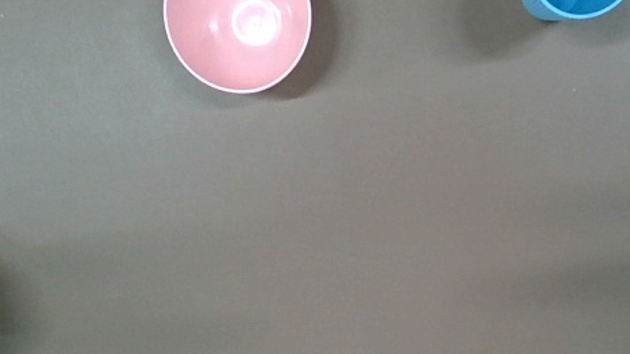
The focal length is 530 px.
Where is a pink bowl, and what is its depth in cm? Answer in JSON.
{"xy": [237, 8], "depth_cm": 50.6}
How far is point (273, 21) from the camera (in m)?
0.508
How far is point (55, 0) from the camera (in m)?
0.529
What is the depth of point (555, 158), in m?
0.527
